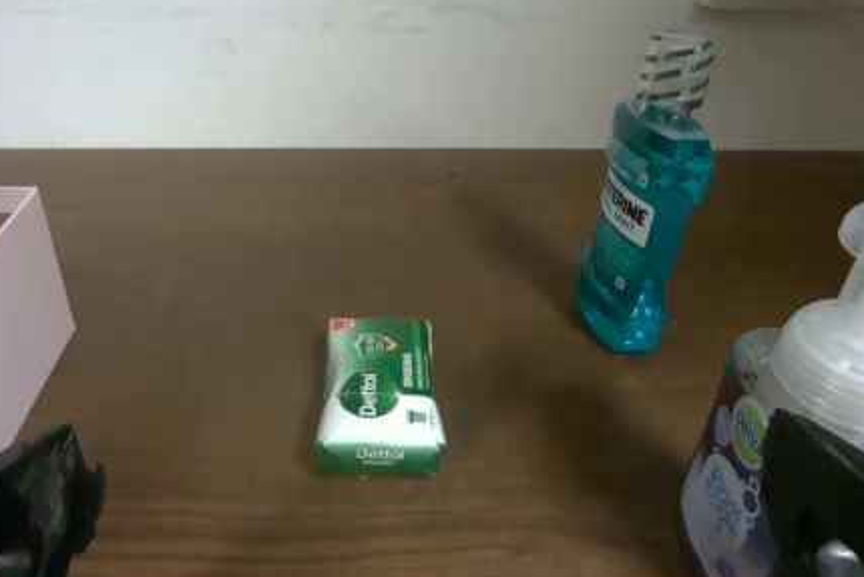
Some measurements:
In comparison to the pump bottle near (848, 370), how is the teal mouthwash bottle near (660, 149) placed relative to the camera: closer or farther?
farther

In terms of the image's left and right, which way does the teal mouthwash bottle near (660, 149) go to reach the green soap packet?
left

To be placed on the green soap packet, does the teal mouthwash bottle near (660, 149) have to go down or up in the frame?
down

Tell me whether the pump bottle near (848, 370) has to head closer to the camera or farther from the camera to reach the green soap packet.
farther

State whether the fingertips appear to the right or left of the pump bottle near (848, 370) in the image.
left

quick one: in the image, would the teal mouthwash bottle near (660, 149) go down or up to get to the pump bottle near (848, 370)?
down

